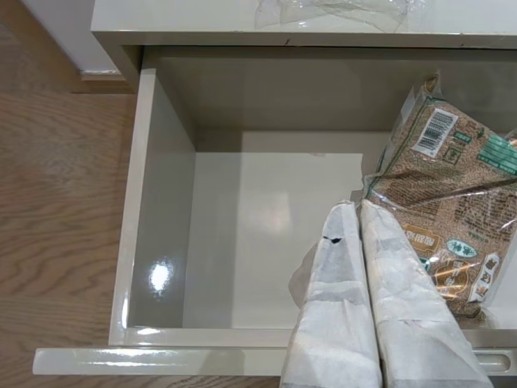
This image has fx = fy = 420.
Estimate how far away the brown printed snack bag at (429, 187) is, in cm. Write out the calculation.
Actual size ≈ 18.0 cm
Opposite edges: (379, 161), (514, 232)
Size in pixels = √((514 − 379)² + (232 − 161)²) = 153 px
Distance from the camera = focal length × actual size / size in pixels = 420 × 18.0 / 153 = 49.4 cm
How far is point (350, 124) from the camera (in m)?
0.559
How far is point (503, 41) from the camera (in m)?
0.380
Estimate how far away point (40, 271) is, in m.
0.948
